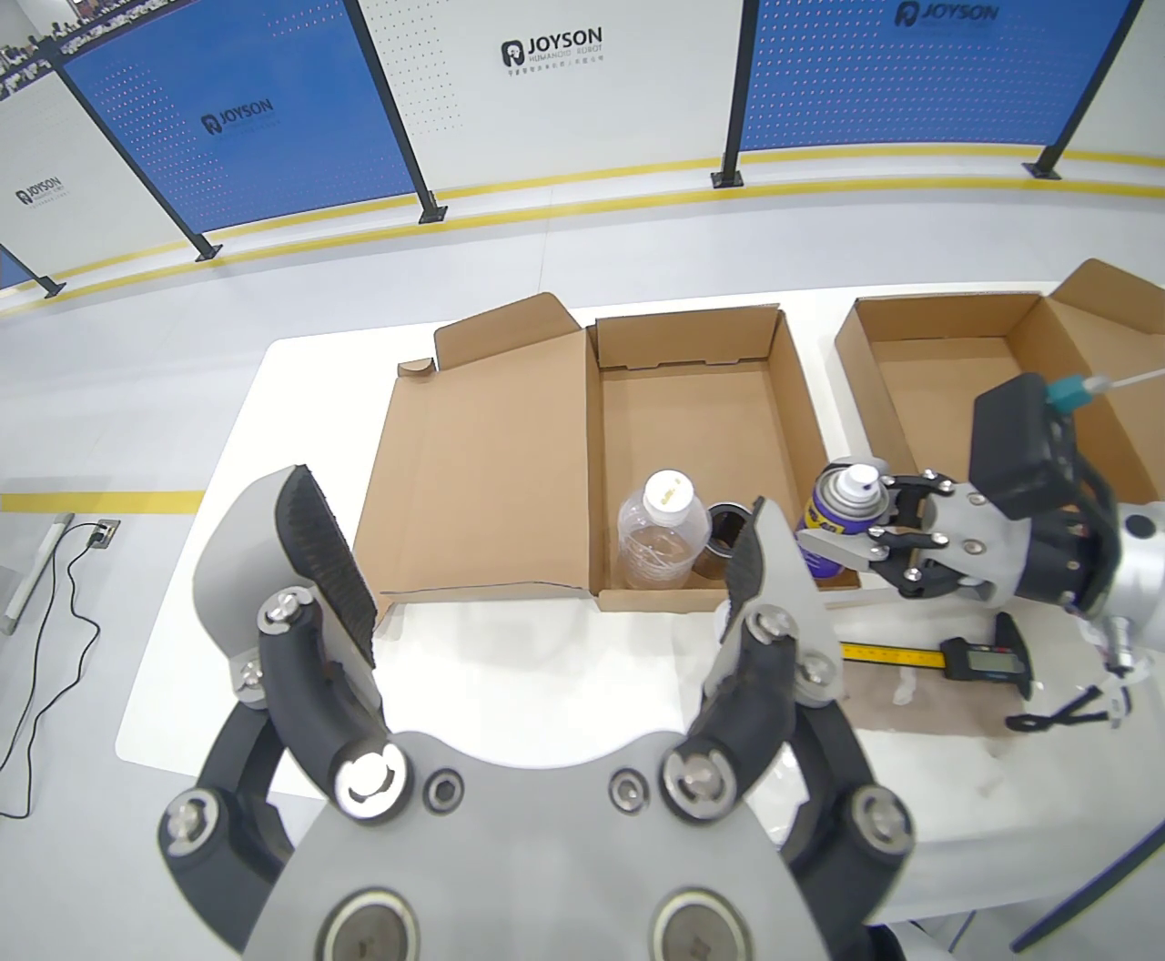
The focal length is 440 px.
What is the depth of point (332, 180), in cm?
218.3
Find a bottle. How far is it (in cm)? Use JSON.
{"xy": [665, 525], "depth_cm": 28.4}
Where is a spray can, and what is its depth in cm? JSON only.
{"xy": [847, 501], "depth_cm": 28.2}
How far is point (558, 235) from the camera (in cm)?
202.2
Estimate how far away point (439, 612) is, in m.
0.45
